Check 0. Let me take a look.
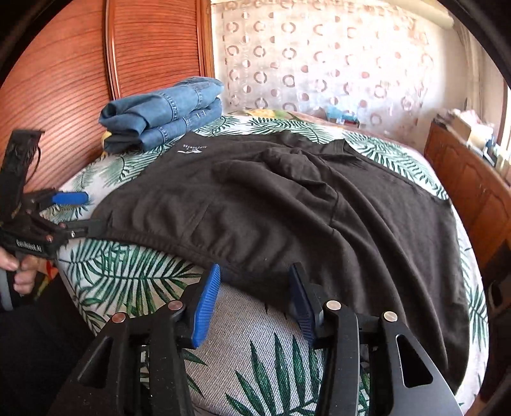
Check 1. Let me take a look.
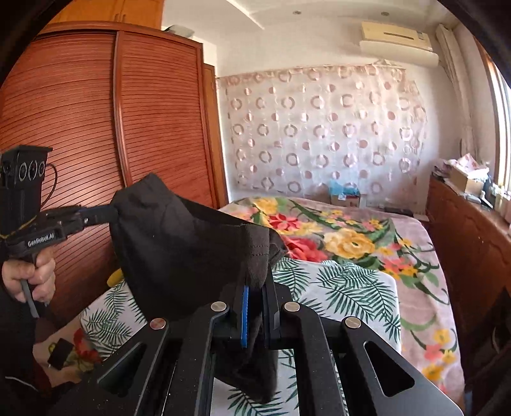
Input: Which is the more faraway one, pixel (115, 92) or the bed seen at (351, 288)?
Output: pixel (115, 92)
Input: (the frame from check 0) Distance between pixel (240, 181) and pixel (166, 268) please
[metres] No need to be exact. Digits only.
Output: 0.12
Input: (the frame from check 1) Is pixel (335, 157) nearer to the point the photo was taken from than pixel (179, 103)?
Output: No.
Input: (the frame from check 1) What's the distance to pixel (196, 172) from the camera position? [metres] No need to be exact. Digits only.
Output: 1.29
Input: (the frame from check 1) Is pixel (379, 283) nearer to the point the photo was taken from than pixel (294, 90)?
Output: Yes.
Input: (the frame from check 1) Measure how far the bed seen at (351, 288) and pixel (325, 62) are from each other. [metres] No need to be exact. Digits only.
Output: 2.13
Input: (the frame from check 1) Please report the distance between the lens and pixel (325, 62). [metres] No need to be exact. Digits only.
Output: 1.47
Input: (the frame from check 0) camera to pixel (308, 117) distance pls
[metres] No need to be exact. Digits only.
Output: 1.32
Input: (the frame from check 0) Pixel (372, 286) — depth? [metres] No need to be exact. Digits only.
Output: 0.13
